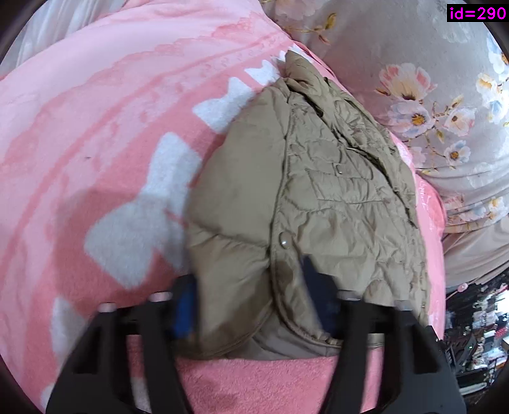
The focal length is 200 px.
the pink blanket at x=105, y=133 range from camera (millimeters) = 114
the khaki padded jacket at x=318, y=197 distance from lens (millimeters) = 164
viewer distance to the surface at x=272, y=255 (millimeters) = 124
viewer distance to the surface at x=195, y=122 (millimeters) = 164
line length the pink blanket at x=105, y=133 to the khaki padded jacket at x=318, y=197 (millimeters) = 187
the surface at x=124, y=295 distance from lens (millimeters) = 87
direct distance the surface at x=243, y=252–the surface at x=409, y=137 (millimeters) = 892
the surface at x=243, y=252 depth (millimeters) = 120
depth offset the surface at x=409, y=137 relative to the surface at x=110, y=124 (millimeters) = 487
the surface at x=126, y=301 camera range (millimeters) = 86
